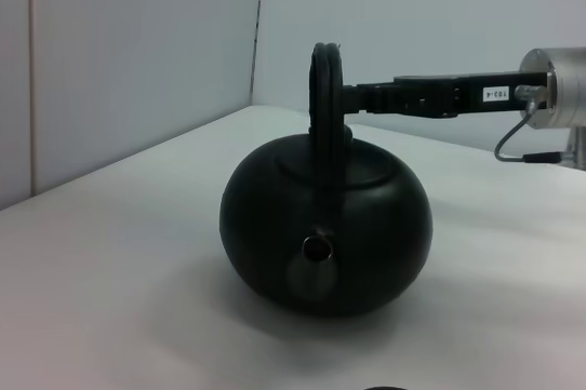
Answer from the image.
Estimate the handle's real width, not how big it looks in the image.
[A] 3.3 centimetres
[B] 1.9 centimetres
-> B
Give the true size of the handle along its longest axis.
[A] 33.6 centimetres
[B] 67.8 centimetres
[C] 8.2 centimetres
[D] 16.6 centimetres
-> C
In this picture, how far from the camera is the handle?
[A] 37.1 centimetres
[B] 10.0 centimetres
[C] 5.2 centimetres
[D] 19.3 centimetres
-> A
